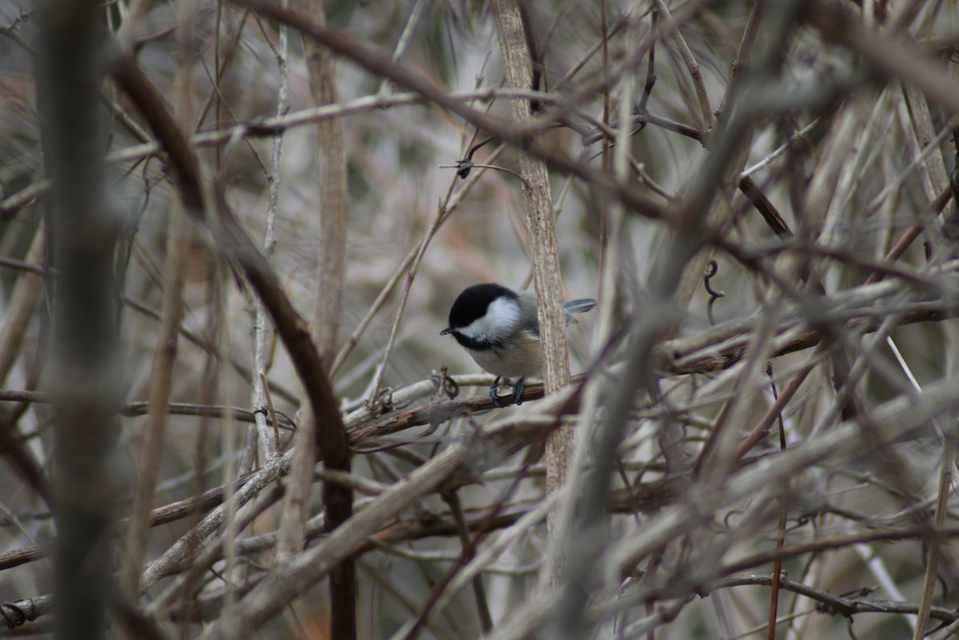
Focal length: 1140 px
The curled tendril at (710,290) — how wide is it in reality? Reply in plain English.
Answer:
It measures about 0.009 m.
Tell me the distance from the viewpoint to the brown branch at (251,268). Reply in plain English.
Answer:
0.411 m, roughly.
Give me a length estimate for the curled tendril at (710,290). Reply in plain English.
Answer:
Looks like 0.029 m.
